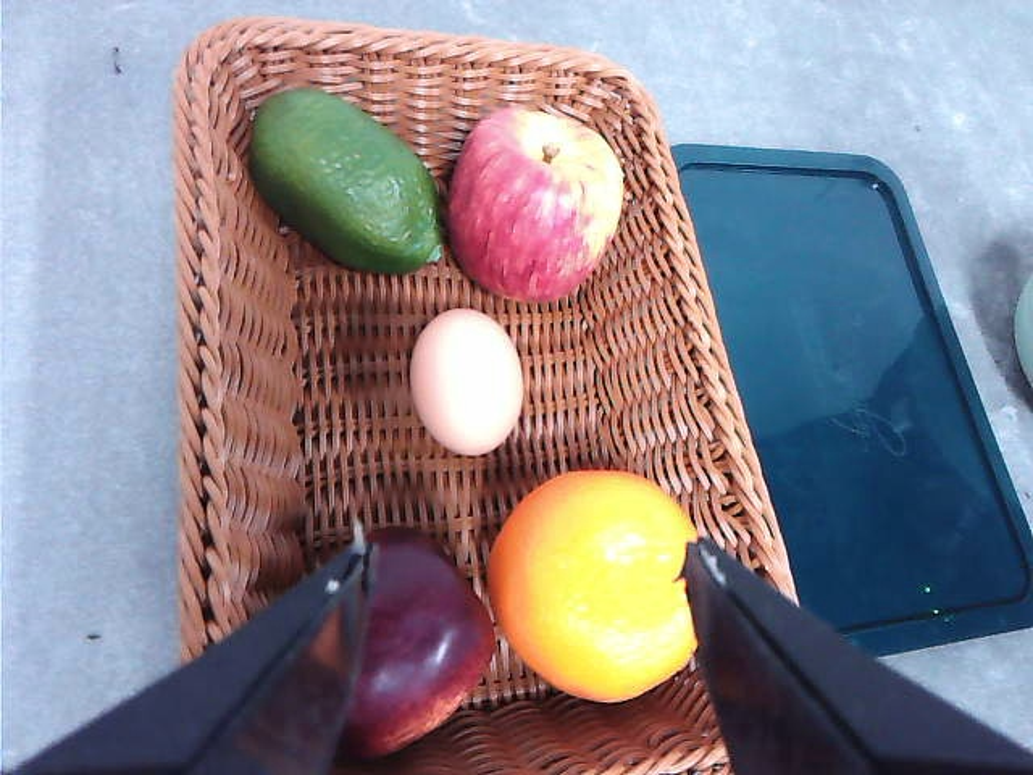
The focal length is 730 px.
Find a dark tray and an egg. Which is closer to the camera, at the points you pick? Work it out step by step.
Dark tray: at (840, 389), depth ≈ 38.1 cm
Egg: at (465, 383), depth ≈ 27.2 cm
Comparison: 27.2 < 38.1
Closer: egg
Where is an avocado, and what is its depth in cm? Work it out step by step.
Location: (342, 180)
Edges: (304, 236), (390, 131)
Size in the image = √((390 - 304)² + (236 - 131)²) = 136 px
Real size ≈ 5.4 cm
Depth = focal length · real size / size in the image = 730 · 5.4 / 136 = 29.0 cm
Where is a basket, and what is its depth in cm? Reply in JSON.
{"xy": [244, 406], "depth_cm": 24.9}
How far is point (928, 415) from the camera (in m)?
0.39
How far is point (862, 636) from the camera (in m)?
0.33
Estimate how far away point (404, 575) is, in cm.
22.3
